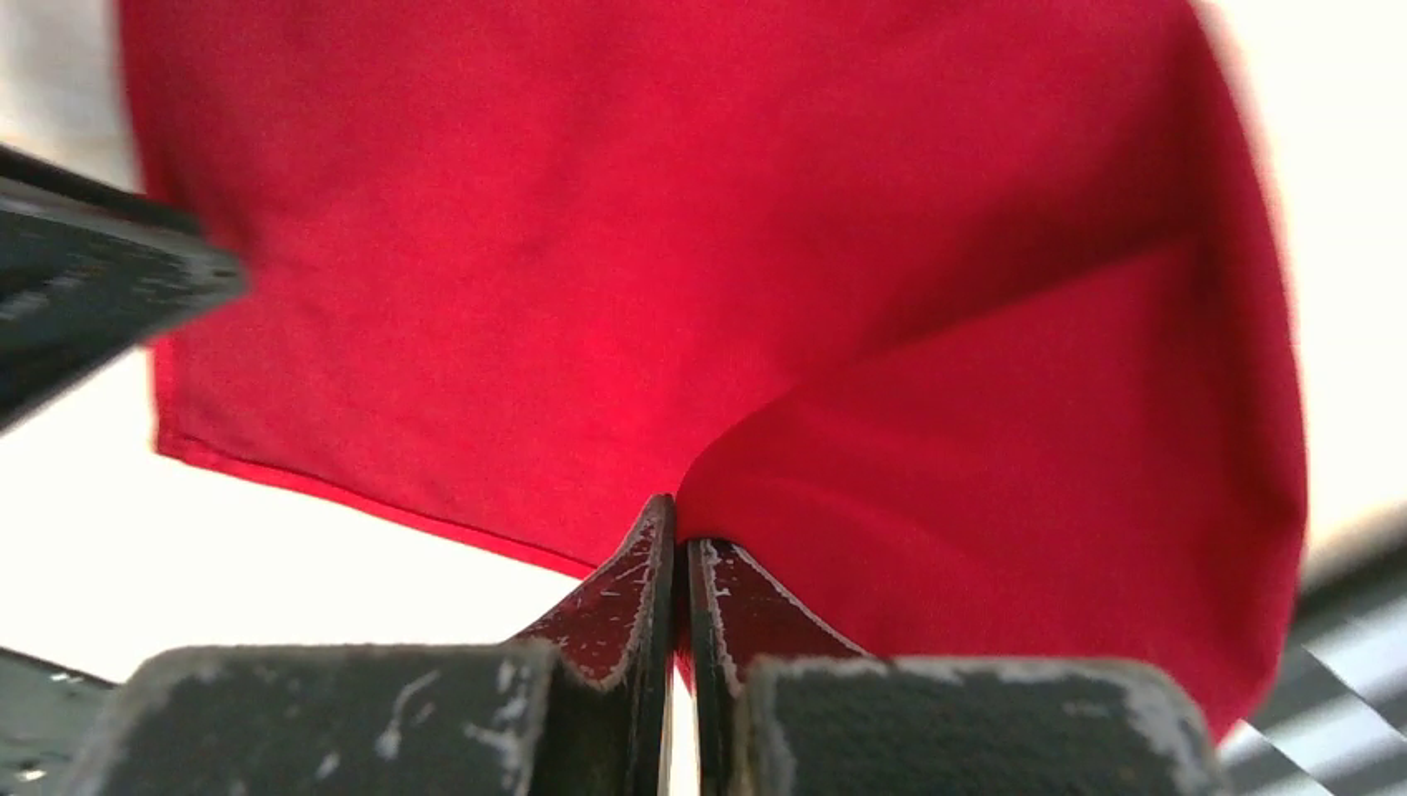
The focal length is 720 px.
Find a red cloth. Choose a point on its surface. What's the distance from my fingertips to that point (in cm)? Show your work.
Where the fingertips would meet: at (684, 502), depth ≈ 14.9 cm
Red cloth: at (837, 244), depth ≈ 20.3 cm
Ahead = object depth - fingertip depth = 20.3 - 14.9 = 5.4 cm
Right of the fingertips ≈ 4.2 cm
Down from the fingertips ≈ -6.5 cm
Total distance = √(ahead² + right² + down²) = √(5.4² + 4.2² + (-6.5)²) = 9.4 cm
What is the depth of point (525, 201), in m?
0.200
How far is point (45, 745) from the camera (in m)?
0.349
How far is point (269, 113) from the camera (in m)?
0.190
